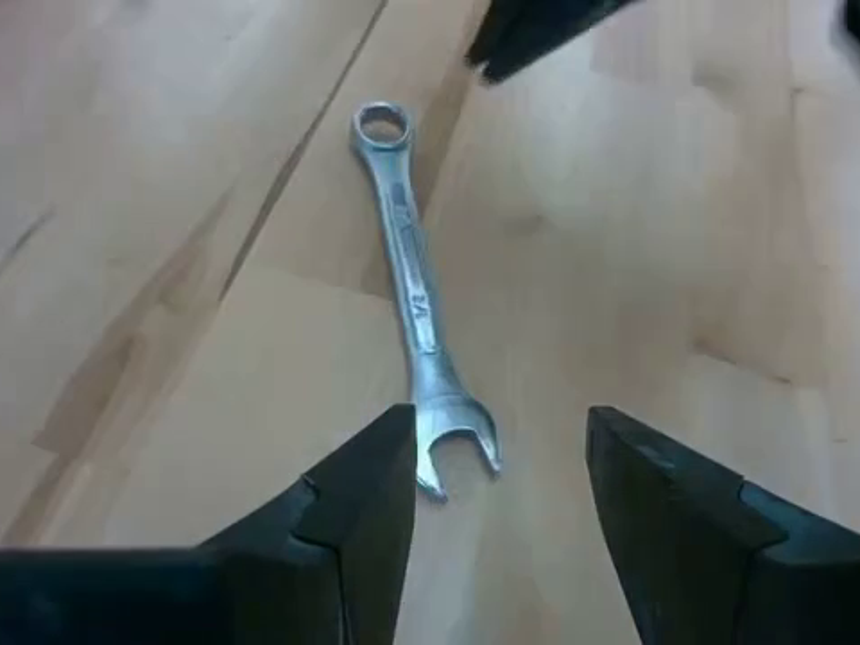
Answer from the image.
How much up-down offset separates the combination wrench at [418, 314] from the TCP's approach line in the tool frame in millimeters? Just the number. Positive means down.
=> -5
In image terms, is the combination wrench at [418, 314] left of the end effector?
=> yes
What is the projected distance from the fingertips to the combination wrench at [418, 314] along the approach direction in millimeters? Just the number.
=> 54
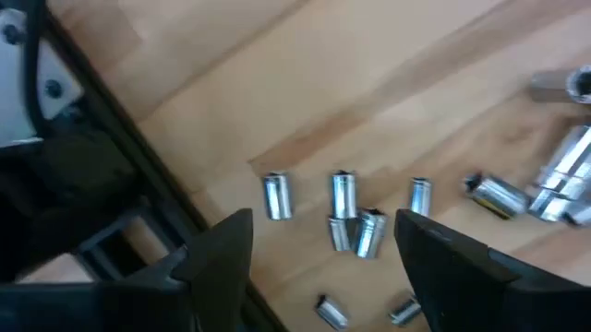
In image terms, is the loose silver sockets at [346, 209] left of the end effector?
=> no
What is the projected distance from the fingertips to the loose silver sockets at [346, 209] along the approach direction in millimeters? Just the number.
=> 59
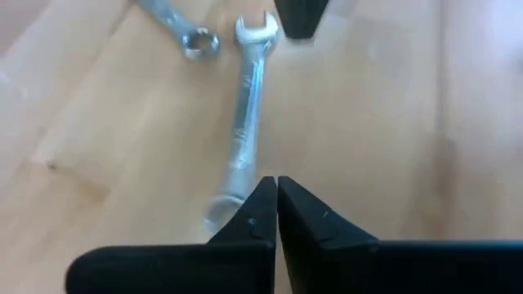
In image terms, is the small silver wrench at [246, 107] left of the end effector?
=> yes
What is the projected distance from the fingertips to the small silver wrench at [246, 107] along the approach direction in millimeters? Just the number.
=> 40
